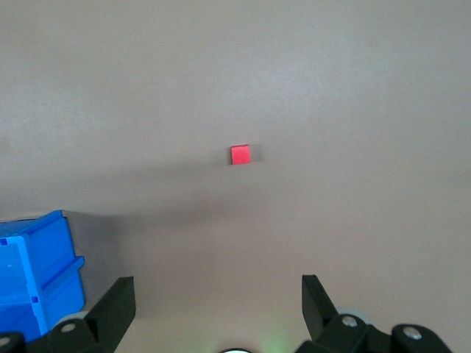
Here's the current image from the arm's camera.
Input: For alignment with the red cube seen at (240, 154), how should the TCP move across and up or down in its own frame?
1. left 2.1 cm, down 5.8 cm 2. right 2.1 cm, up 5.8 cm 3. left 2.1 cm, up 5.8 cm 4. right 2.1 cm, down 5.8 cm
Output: 2. right 2.1 cm, up 5.8 cm
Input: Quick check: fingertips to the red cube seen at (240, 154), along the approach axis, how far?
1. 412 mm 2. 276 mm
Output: 1. 412 mm
